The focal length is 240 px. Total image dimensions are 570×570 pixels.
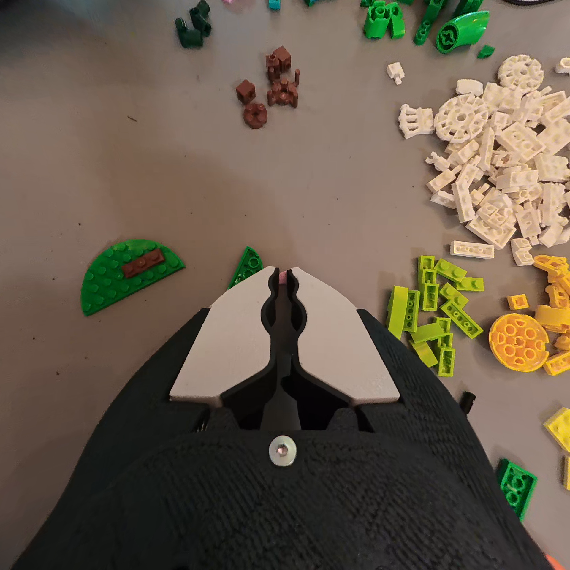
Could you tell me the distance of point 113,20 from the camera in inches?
6.80

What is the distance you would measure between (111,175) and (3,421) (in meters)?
0.16

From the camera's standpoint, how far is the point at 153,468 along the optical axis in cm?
4.7

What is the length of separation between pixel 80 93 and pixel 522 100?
290 millimetres

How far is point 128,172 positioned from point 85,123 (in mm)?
48

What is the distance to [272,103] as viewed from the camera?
0.16 metres

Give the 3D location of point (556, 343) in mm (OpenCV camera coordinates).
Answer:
(158, 34, 139)

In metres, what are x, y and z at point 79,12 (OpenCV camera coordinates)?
(-0.149, -0.198, 0.173)

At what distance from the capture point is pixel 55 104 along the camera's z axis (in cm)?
16.3

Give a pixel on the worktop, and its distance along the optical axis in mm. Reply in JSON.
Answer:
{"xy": [185, 185], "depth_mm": 156}

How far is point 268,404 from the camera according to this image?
0.14 metres

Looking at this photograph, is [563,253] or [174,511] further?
[563,253]

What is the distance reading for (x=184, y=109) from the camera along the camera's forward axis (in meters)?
0.16

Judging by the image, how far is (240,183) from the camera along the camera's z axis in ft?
0.51

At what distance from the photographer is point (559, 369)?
0.14 m

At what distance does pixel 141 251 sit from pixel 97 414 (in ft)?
0.32

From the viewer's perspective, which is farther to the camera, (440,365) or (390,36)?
(390,36)
